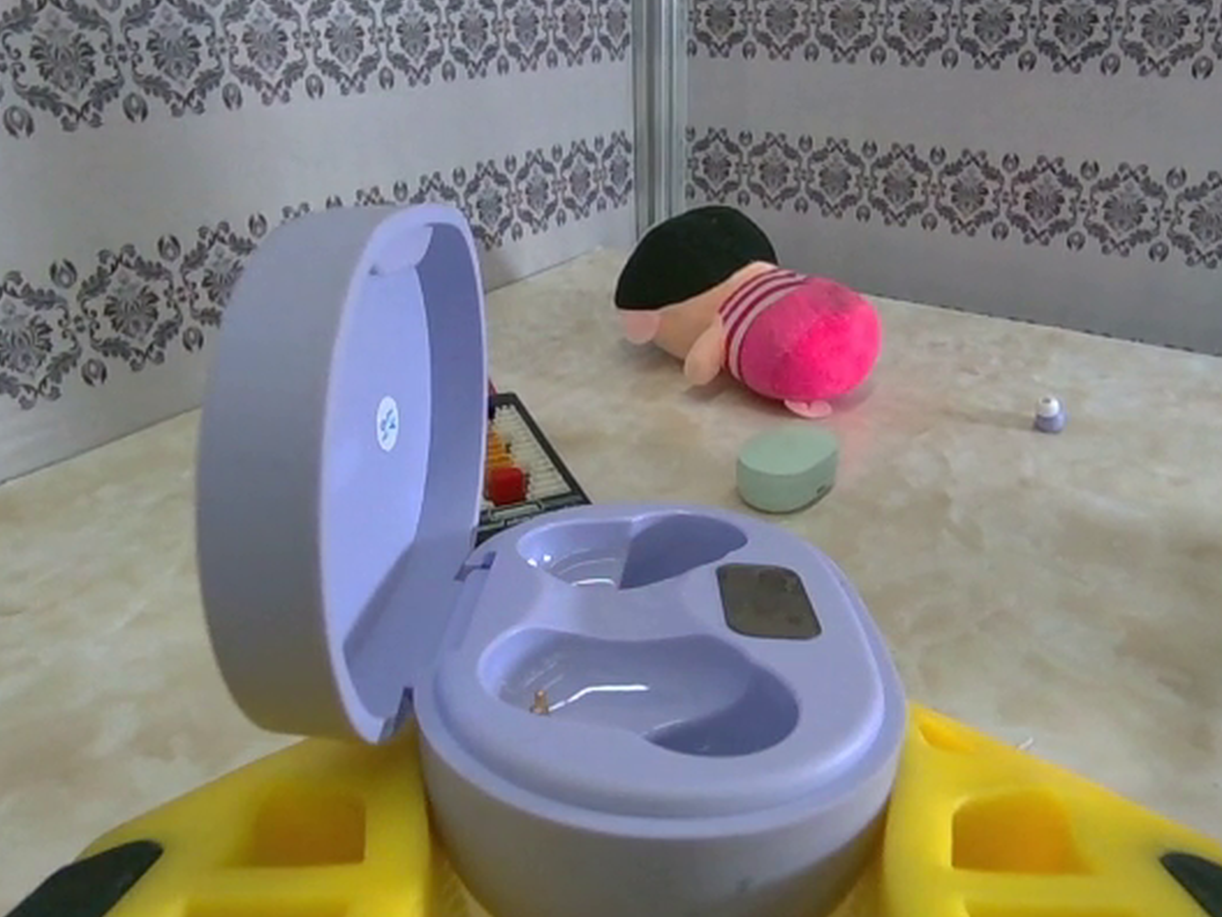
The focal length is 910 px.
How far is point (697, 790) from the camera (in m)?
0.060
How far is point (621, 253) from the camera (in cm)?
85.3
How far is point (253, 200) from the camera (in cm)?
56.0
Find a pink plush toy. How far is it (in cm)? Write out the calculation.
Pixel: (707, 295)
Edge pixels: (702, 382), (781, 268)
Apparent size = sqrt((781 - 702)^2 + (382 - 268)^2) = 139 px
Physical size: about 8.5 cm
Distance from the camera = focal length * physical size / apparent size = 910 * 8.5 / 139 = 55.6 cm
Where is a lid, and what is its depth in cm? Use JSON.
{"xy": [322, 575], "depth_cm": 5.7}
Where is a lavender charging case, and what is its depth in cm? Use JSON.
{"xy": [651, 695], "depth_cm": 7.8}
